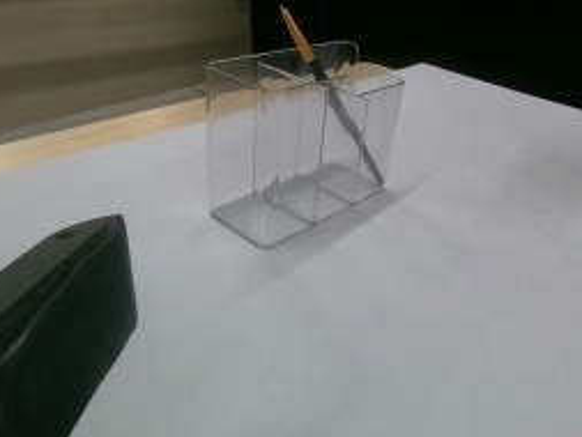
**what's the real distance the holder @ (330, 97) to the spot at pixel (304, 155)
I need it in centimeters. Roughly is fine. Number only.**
4

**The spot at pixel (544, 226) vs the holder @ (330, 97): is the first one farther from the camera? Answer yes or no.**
Yes

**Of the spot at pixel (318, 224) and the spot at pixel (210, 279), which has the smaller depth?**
spot at pixel (210, 279)

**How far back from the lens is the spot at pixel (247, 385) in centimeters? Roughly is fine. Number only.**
22

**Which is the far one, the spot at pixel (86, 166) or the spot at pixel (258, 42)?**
spot at pixel (258, 42)

